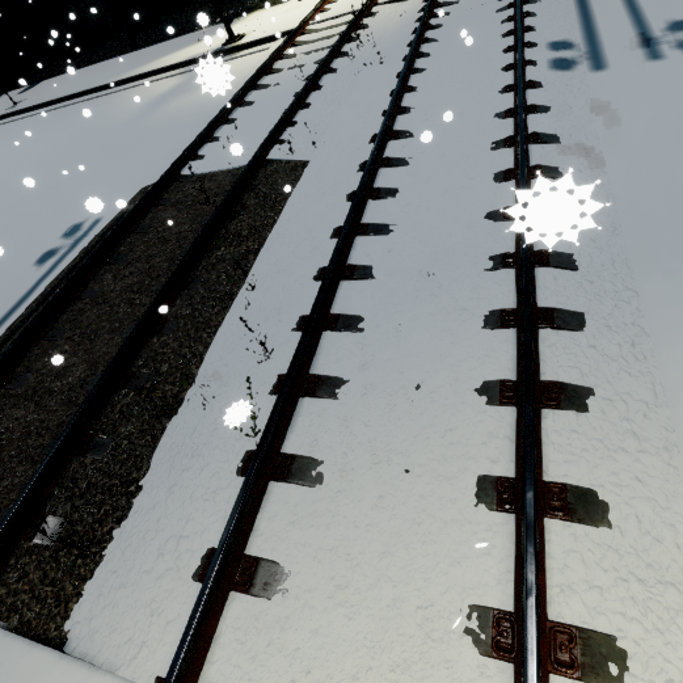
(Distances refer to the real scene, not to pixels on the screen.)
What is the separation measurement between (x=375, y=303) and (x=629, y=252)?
2609 mm

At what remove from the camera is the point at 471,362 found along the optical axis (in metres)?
3.63

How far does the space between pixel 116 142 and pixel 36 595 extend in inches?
473

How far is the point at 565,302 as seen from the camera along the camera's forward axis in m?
3.73

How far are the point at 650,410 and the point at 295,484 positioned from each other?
9.14 feet

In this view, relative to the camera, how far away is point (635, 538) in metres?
2.55

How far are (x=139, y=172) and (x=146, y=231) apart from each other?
3315mm

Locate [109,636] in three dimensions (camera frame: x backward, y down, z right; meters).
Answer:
(-3.25, 2.17, -1.70)

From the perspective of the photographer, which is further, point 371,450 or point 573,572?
point 371,450

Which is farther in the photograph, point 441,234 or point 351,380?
point 441,234

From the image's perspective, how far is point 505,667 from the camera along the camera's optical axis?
7.68ft

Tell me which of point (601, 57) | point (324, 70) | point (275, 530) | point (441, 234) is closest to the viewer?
point (275, 530)

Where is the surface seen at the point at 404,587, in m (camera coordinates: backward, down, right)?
(-2.76, 1.61, 0.42)

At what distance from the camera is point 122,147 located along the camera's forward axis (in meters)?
11.6

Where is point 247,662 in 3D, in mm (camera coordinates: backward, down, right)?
(-2810, 2077, -600)

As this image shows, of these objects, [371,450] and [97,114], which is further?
[97,114]

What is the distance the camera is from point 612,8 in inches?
300

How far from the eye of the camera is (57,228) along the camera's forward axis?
9.28 meters

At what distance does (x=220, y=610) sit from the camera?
302cm

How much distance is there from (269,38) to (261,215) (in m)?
10.5

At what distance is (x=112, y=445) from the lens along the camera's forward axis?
4085mm

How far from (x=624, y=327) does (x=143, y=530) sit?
14.7 feet

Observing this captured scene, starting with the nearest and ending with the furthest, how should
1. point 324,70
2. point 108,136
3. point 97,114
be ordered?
point 324,70
point 108,136
point 97,114
